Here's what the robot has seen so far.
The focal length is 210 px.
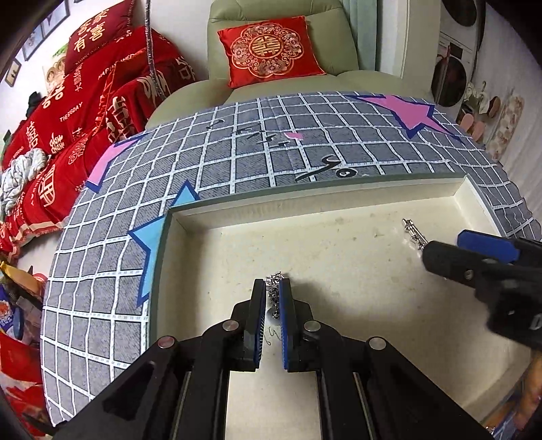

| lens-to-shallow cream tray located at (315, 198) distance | 15.5 cm |
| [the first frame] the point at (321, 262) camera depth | 14.5 cm |
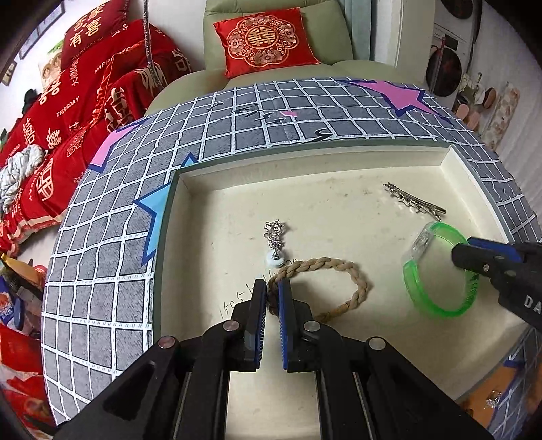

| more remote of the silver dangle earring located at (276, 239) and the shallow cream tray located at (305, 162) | The shallow cream tray |
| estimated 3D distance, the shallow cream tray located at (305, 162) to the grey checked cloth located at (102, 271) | 22.1 cm |
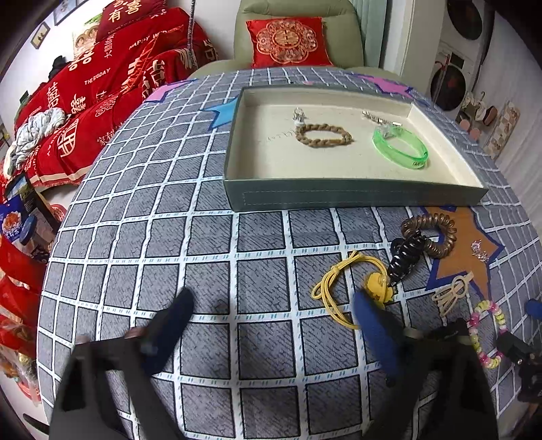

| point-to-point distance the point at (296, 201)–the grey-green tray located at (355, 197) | 4.8 cm |
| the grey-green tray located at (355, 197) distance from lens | 15.5 cm |
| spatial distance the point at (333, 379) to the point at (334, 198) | 12.9 cm |
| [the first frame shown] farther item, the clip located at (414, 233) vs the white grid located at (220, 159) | The white grid |
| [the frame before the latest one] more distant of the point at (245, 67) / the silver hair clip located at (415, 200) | The point at (245, 67) |
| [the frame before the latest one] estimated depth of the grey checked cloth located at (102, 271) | 15.3 cm |
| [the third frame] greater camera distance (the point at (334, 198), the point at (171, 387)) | The point at (334, 198) |
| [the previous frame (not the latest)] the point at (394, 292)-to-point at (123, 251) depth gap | 4.1 cm |
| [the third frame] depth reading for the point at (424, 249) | 12.9 cm |
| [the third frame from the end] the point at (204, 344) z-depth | 6.0 cm |
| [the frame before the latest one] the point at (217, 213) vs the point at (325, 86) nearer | The point at (217, 213) |
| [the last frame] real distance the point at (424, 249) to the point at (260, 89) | 28.5 cm |
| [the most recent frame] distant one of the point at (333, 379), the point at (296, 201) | The point at (296, 201) |
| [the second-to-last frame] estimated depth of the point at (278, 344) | 11.5 cm |
